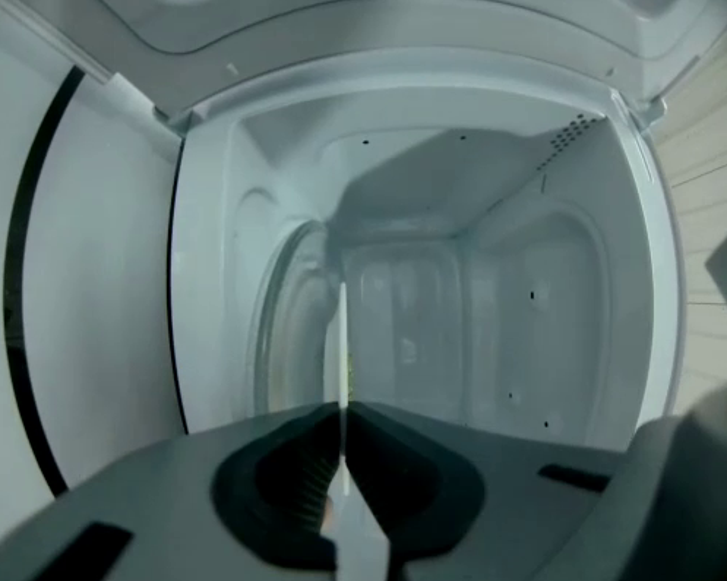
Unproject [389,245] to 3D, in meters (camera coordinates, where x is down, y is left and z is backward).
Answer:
(-0.062, -0.036, -0.300)

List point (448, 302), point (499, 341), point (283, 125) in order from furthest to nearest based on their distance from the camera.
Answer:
point (448, 302) → point (499, 341) → point (283, 125)

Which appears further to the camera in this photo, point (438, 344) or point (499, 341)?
point (438, 344)

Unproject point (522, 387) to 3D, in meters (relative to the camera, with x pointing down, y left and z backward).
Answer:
(0.090, -0.152, -0.178)

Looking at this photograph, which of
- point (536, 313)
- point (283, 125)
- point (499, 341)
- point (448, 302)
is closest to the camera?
point (283, 125)

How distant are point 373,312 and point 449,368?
133mm

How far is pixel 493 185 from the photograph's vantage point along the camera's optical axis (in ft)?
0.49

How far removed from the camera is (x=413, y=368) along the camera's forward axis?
0.995 ft

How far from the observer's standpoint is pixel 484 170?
0.440ft

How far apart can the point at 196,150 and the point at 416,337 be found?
0.988ft

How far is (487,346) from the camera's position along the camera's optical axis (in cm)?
24.2

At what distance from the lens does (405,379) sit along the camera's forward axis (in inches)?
12.01

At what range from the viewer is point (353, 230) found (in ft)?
0.86

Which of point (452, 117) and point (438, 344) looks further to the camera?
point (438, 344)

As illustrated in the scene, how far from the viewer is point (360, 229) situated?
0.853 ft

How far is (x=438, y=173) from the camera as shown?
0.15m

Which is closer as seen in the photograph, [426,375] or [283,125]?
[283,125]

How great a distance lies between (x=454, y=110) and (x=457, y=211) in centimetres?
14.4

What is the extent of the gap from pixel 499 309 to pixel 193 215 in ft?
0.86

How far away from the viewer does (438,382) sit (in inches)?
11.69

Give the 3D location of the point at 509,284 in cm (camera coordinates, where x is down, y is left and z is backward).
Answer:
(-0.6, -14.3, -19.9)

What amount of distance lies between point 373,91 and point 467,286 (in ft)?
0.83

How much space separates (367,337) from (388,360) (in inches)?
1.77
